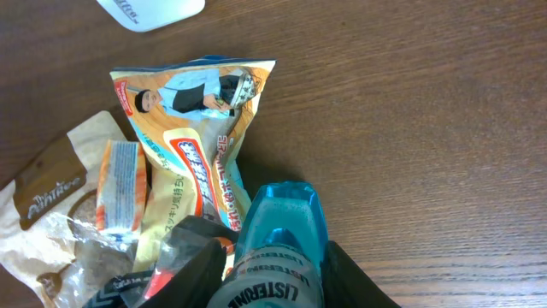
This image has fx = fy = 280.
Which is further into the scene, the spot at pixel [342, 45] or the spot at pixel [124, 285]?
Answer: The spot at pixel [342, 45].
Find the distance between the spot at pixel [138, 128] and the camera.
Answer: 8.5in.
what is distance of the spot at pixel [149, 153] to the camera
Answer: 9.0in.
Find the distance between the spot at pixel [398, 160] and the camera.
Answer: 8.9in.
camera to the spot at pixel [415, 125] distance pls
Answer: 8.9in.
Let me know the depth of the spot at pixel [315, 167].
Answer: 9.4in.
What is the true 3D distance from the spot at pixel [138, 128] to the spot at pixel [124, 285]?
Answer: 4.8in.
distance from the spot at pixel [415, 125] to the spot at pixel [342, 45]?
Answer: 3.7in.
